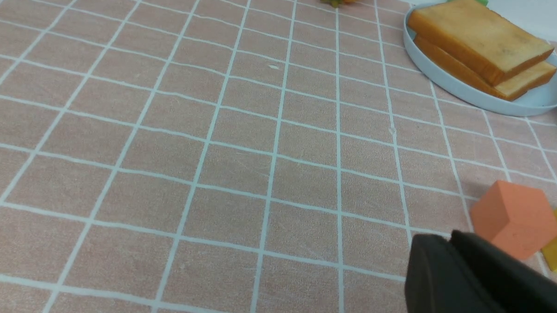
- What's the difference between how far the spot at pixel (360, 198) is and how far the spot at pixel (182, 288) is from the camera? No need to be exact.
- 0.09 metres
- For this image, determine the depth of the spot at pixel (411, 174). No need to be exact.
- 0.37 metres
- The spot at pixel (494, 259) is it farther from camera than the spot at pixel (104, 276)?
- nope
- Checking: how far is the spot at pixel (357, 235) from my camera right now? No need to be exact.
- 0.31 metres
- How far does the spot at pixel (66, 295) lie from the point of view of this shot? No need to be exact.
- 0.22 metres
